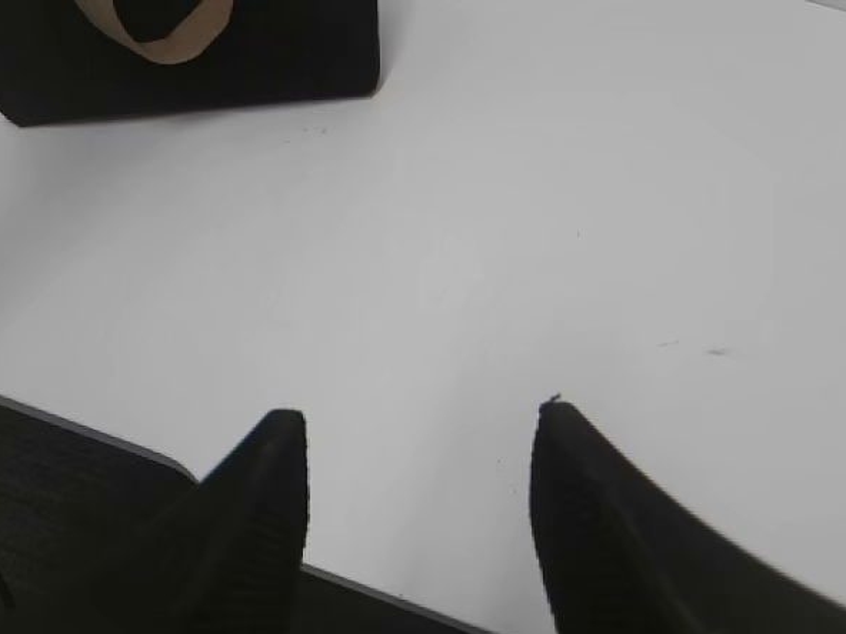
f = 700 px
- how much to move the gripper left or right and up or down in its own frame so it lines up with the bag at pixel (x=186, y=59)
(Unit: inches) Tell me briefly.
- Move the gripper 5.2 inches left and 1.6 inches up.
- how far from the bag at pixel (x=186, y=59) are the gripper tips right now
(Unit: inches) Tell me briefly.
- Around 14.5 inches, I'd say.
